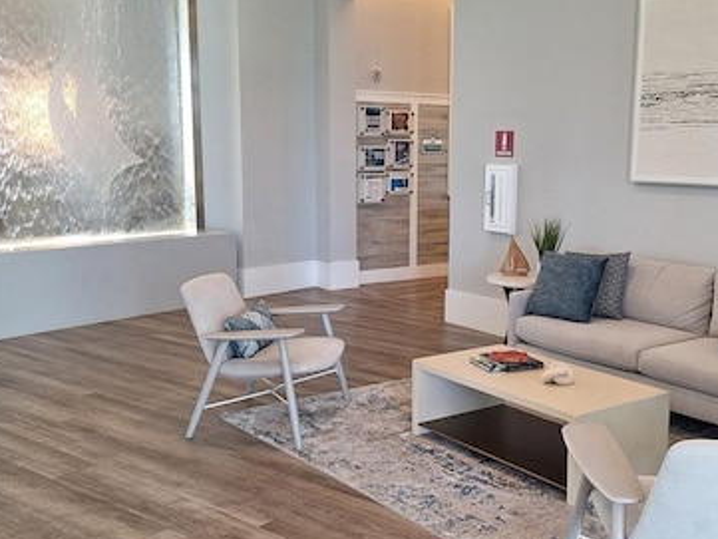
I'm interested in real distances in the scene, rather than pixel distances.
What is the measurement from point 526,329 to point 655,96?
164cm

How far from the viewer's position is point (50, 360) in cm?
580

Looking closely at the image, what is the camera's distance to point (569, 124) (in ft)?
19.0

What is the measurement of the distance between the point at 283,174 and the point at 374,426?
14.1 ft

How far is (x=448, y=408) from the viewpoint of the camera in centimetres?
425

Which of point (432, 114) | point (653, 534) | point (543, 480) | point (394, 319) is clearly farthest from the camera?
point (432, 114)

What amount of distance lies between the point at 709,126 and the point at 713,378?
1.67 m

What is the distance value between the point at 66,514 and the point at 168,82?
4993 millimetres

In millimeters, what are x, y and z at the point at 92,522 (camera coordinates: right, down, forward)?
(-1014, 968, 3365)

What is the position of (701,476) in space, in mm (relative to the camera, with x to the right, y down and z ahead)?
(826, 500, 2005)

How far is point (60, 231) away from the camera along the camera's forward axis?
703 cm

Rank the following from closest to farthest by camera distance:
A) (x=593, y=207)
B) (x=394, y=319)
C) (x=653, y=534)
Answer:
(x=653, y=534), (x=593, y=207), (x=394, y=319)

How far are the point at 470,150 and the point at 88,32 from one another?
3178 millimetres

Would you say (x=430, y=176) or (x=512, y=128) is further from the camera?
(x=430, y=176)

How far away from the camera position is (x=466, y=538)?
10.2 feet

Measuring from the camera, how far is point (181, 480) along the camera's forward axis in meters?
3.75

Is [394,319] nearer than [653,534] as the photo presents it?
No

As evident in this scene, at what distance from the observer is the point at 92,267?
690 cm

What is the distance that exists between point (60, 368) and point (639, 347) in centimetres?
356

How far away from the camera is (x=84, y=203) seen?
7154 mm

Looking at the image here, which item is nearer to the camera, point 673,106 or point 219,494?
point 219,494

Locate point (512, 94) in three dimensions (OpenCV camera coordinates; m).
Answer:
(1.11, -1.27, 6.19)

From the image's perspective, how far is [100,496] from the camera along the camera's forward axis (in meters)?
3.60
